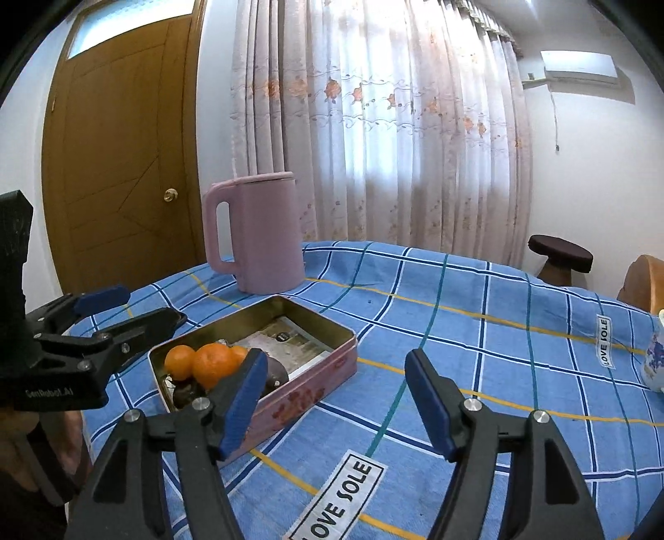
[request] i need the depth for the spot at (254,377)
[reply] 97 millimetres
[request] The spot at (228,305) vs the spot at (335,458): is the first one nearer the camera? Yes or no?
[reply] no
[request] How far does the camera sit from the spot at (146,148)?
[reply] 720 millimetres
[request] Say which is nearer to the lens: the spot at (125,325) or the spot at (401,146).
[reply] the spot at (125,325)
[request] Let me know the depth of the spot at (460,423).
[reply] 67 millimetres
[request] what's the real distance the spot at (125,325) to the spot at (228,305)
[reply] 329 millimetres
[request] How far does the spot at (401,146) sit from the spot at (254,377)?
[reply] 1355 millimetres
